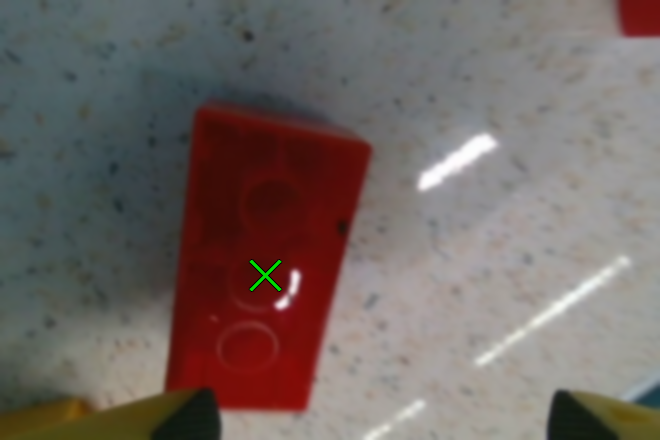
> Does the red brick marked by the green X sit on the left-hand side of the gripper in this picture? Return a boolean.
true
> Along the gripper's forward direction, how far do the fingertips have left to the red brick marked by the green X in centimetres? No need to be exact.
1 centimetre
